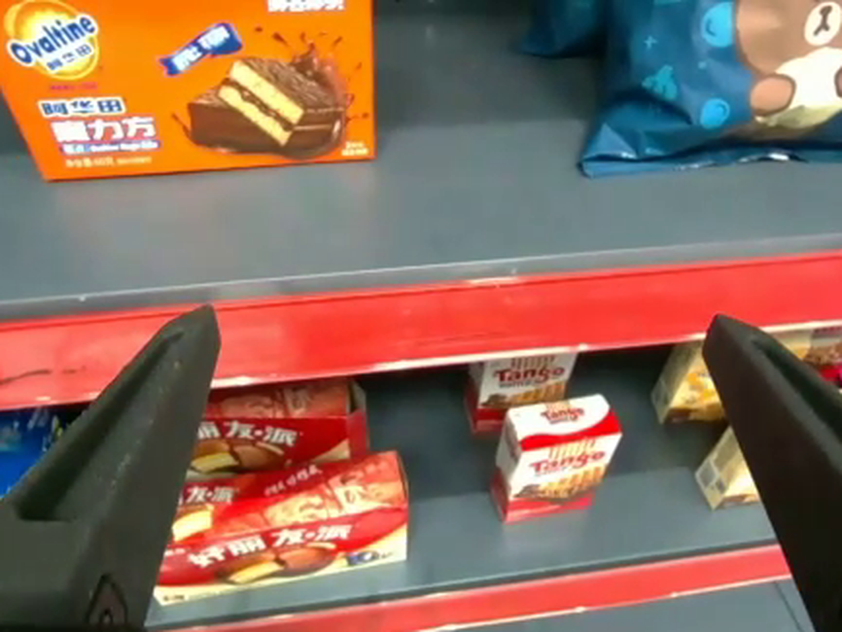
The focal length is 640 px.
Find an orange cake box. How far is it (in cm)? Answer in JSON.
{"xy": [172, 78], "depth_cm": 29.3}
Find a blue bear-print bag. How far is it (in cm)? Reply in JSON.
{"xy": [757, 78], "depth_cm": 30.4}
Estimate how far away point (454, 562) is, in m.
0.58
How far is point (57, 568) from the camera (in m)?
0.07
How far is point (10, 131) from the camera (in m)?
0.36
